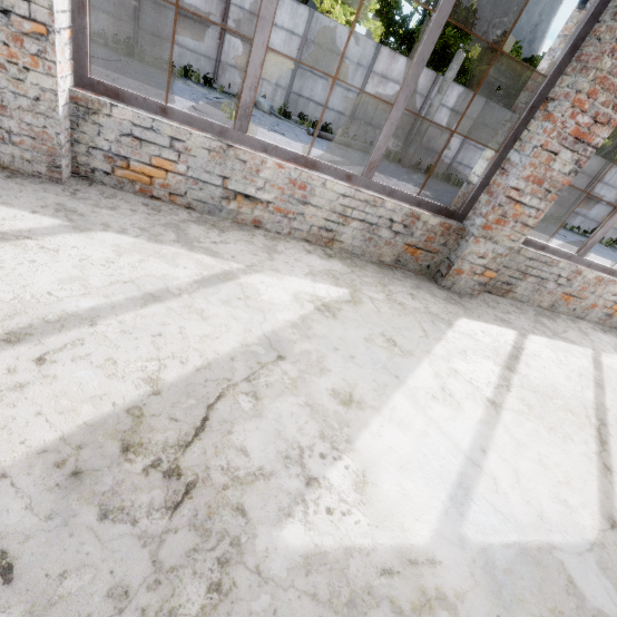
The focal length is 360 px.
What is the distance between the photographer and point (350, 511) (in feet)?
5.56

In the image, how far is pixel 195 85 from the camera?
13941 mm

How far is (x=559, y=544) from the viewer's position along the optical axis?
199 cm

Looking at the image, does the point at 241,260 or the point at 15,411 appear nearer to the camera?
the point at 15,411

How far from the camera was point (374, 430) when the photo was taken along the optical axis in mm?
2161

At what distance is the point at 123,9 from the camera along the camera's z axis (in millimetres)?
13625

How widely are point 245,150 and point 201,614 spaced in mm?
3227

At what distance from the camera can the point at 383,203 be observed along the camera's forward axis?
148 inches

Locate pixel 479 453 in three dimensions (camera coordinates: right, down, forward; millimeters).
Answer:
(1141, 974, 2331)

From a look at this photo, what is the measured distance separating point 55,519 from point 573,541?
2.68 m

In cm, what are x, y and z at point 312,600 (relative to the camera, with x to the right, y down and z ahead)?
(2, 116, 135)

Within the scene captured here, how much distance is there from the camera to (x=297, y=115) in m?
16.2

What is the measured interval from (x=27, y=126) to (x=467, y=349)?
408 cm

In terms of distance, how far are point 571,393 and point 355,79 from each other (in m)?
16.5

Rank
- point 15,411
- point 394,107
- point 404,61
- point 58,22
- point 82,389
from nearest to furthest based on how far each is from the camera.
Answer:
point 15,411, point 82,389, point 58,22, point 394,107, point 404,61

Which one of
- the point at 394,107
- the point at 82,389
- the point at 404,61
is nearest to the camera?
the point at 82,389

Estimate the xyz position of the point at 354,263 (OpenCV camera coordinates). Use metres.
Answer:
(0.51, -0.49, 3.95)

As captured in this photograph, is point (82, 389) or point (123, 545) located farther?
point (82, 389)

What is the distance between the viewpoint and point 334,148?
1468 centimetres

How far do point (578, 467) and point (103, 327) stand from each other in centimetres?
341

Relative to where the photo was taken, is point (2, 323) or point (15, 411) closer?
point (15, 411)

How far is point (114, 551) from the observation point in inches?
49.5

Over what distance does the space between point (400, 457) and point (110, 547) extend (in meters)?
1.50
